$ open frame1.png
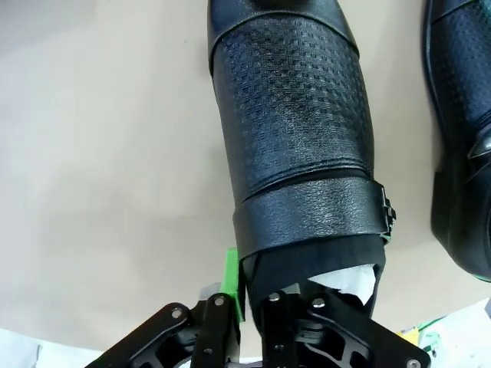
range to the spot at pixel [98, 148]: 0.17 m
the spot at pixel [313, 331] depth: 0.09 m
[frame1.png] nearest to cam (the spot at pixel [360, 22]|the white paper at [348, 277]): the white paper at [348, 277]
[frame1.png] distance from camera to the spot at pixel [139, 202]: 0.19 m
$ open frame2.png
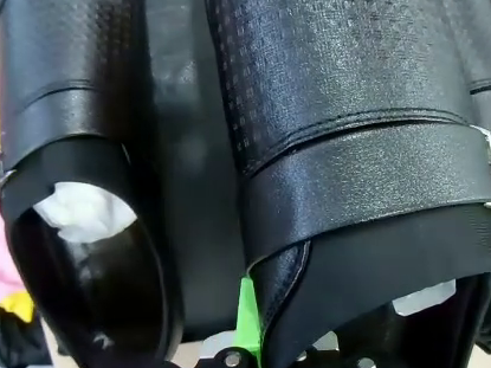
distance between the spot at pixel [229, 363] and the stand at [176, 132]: 0.16 m
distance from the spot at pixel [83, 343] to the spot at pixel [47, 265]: 0.04 m
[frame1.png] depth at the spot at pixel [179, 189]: 0.19 m
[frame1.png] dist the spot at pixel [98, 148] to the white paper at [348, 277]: 0.17 m
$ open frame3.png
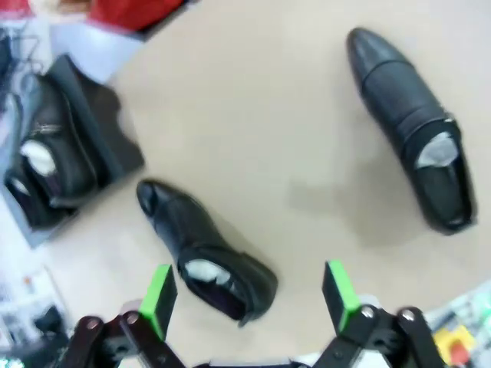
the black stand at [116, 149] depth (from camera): 0.41 m
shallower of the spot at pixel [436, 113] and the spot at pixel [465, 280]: the spot at pixel [436, 113]
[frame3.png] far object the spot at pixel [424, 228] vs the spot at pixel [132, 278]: the spot at pixel [132, 278]
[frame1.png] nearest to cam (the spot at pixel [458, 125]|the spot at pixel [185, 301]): the spot at pixel [458, 125]
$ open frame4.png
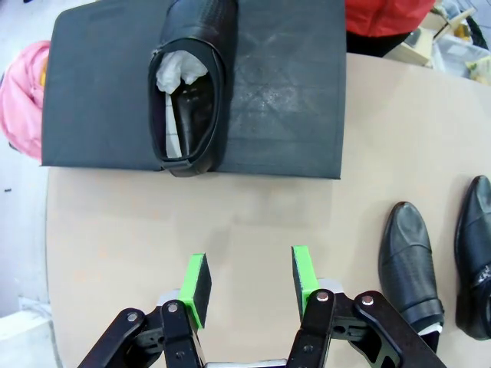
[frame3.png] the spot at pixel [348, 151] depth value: 0.35 m
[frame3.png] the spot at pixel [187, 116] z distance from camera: 0.42 m
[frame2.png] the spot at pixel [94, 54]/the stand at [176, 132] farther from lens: the stand at [176, 132]
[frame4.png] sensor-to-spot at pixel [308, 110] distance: 0.31 m
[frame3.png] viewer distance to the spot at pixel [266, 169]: 0.39 m
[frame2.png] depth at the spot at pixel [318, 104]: 0.10 m
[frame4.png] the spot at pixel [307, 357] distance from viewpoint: 0.07 m
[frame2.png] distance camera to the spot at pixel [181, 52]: 0.23 m
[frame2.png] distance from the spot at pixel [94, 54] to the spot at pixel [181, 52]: 0.07 m
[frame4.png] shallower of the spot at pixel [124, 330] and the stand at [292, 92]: the spot at pixel [124, 330]
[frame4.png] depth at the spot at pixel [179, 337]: 0.08 m
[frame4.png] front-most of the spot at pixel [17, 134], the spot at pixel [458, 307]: the spot at pixel [458, 307]
